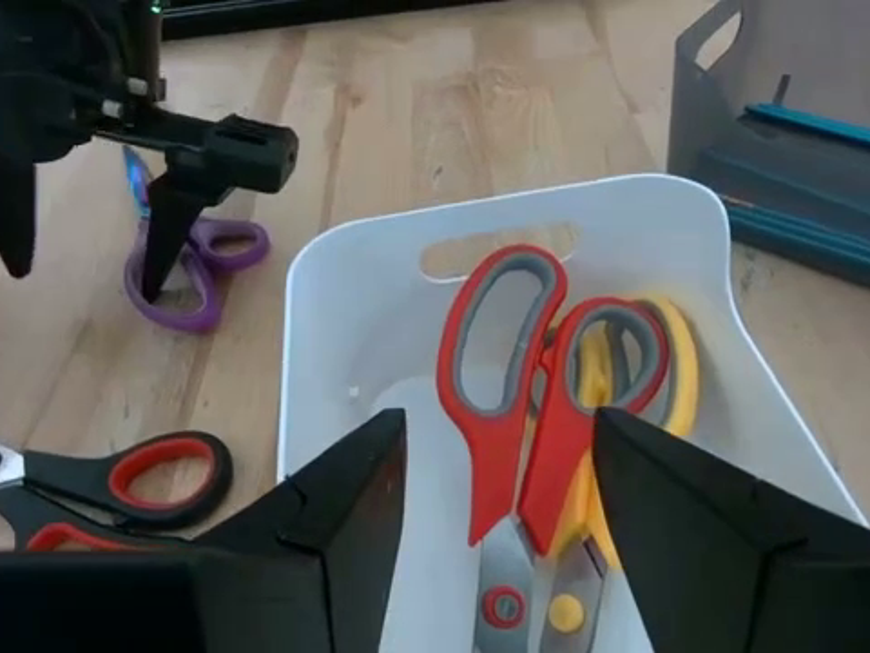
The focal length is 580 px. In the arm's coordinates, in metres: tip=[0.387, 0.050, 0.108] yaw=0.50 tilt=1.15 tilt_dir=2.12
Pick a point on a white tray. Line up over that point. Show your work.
White tray: at (368, 307)
Going straight down, the gripper lands at: (516, 622)
Gap right in the picture ≈ -0.044 m
Gap up in the picture ≈ 0.091 m
Picture right, in the arm's axes = (cos(yaw), sin(yaw)) = (cos(0.50), sin(0.50)) = (0.878, 0.479)
Picture up, in the arm's axes = (-sin(yaw), cos(yaw)) = (-0.479, 0.878)
Move = gap right × picture right + gap up × picture up = -0.044 × (0.878, 0.479) + 0.091 × (-0.479, 0.878) = (-0.082, 0.059) m
Target = tip + move = (0.387, 0.050) + (-0.082, 0.059) = (0.305, 0.109) m
Length of the move = √((-0.082)² + 0.059²) = 0.101 m
Lined up to begin with (within 0.02 m)? 0.101 ≥ 0.02, so no
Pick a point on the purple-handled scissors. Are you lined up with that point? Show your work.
Purple-handled scissors: at (203, 262)
Going straight down, the gripper lands at: (516, 622)
Gap right in the picture ≈ -0.147 m
Gap up in the picture ≈ 0.179 m
Picture right, in the arm's axes = (cos(yaw), sin(yaw)) = (cos(0.50), sin(0.50)) = (0.878, 0.479)
Picture up, in the arm's axes = (-sin(yaw), cos(yaw)) = (-0.479, 0.878)
Move = gap right × picture right + gap up × picture up = -0.147 × (0.878, 0.479) + 0.179 × (-0.479, 0.878) = (-0.215, 0.087) m
Target = tip + move = (0.387, 0.050) + (-0.215, 0.087) = (0.172, 0.137) m
Length of the move = √((-0.215)² + 0.087²) = 0.232 m
Lined up (within 0.02 m)? 0.232 ≥ 0.02, so no
